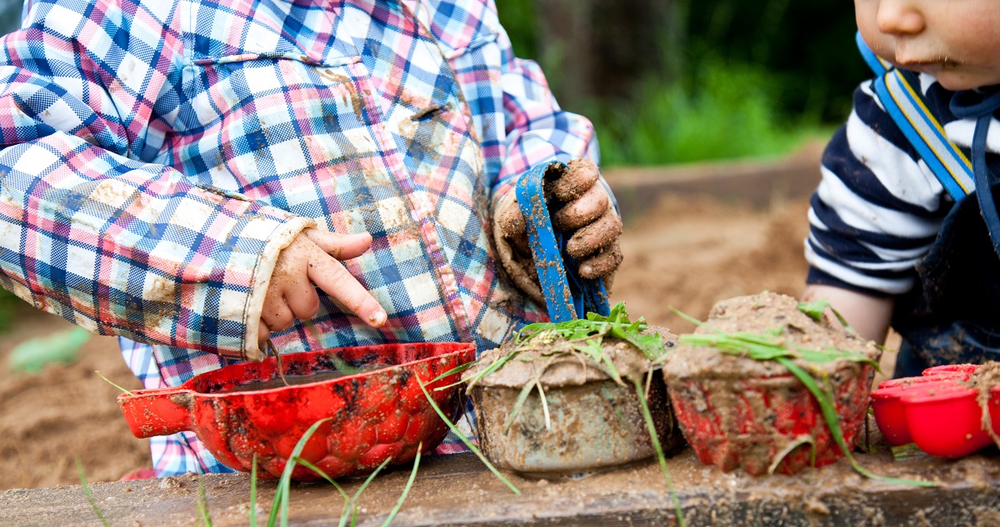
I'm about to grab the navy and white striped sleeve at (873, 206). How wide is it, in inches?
3.7 in.
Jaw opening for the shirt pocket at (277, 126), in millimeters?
118 mm.
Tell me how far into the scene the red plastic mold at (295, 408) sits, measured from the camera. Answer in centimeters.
71.6 cm.
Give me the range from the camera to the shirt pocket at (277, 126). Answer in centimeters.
83.2 cm.
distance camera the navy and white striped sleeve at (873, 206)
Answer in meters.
0.927 m.
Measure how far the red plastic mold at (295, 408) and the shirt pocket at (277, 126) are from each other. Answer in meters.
0.199 m.
